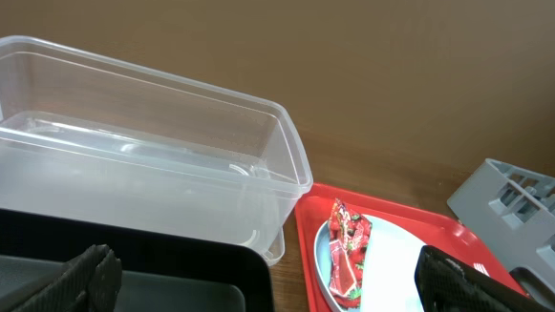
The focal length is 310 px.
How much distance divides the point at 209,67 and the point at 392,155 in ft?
1.369

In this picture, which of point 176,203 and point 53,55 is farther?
point 53,55

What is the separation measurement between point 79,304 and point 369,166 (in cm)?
55.7

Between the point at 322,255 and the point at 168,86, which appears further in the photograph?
the point at 168,86

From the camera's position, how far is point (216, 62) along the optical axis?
0.554m

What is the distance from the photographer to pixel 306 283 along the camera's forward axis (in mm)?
296

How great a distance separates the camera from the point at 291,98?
1.984ft

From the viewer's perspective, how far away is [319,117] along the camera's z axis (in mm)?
632

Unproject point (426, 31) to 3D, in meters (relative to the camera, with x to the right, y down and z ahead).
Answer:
(0.269, -0.224, 0.561)

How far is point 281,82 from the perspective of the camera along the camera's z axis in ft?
1.919

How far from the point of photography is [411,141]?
0.683m

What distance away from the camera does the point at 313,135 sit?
0.620 metres

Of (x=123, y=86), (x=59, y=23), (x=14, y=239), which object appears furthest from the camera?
(x=59, y=23)

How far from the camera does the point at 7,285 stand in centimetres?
21.2

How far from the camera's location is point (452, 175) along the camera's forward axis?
694 mm

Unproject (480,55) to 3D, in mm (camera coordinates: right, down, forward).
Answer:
(388, -192, 595)

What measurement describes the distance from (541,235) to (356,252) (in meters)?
0.264

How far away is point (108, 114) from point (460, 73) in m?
0.626

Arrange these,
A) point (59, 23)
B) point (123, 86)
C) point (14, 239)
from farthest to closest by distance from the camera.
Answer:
point (59, 23) → point (123, 86) → point (14, 239)

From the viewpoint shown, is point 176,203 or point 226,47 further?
point 226,47

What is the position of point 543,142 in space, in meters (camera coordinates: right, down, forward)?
(0.607, -0.031, 0.719)

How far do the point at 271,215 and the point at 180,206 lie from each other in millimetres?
79

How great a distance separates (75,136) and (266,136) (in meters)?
0.235
